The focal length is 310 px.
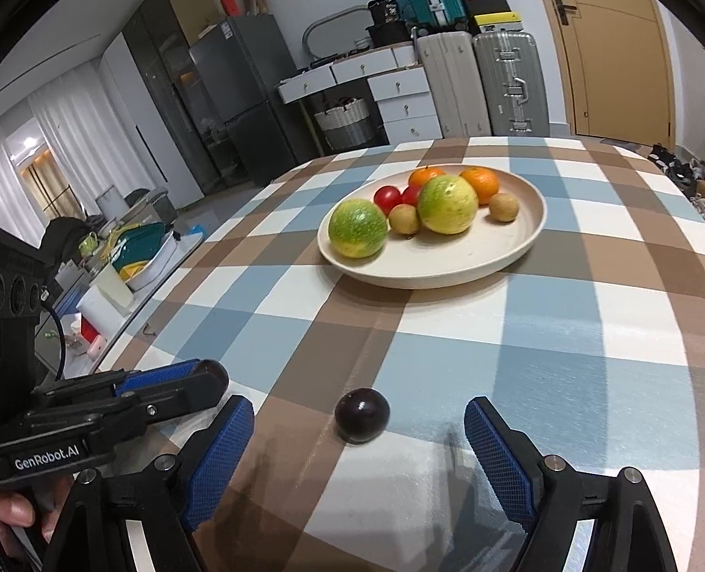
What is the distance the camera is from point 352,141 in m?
1.89

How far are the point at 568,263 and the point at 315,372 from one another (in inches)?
7.72

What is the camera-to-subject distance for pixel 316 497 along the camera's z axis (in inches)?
4.83

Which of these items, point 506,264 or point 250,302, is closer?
point 506,264

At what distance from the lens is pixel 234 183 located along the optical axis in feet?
8.75

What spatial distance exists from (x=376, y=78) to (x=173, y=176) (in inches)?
96.85

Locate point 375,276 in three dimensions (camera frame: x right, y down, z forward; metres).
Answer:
(0.015, -0.006, 0.194)

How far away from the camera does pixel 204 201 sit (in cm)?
293.1

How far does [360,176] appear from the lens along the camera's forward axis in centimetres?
43.7

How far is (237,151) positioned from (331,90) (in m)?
0.89

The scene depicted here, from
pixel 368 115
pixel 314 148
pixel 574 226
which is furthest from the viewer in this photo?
pixel 314 148

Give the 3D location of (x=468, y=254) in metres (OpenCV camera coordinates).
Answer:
(0.087, -0.026, 0.220)

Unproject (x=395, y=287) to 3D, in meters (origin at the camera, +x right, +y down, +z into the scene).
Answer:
(0.028, 0.001, 0.201)

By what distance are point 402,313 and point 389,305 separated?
0.043ft

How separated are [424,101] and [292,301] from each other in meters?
1.76

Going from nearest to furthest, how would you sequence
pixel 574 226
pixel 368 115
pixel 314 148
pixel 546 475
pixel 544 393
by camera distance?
1. pixel 546 475
2. pixel 544 393
3. pixel 574 226
4. pixel 368 115
5. pixel 314 148

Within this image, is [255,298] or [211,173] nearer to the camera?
[255,298]

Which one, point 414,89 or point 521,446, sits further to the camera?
point 414,89

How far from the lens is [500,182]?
0.27m

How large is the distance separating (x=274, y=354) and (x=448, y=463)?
139mm

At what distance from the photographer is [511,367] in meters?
0.14

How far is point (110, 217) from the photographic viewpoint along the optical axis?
1.21m

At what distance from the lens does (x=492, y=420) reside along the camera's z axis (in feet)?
0.30
